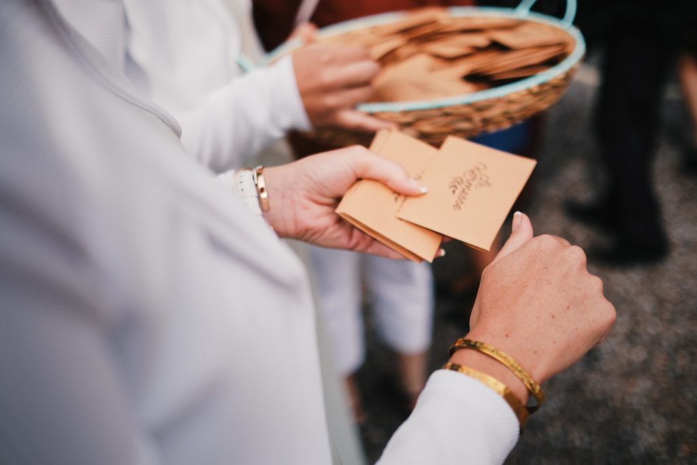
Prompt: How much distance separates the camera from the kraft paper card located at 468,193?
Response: Approx. 44.3 cm.

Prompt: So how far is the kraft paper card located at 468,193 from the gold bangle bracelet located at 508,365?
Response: Approx. 14.4 cm.

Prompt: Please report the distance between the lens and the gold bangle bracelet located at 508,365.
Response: Approx. 36.0 cm.

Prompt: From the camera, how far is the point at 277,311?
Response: Approx. 31.2 cm.

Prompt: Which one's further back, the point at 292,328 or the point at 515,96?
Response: The point at 515,96.

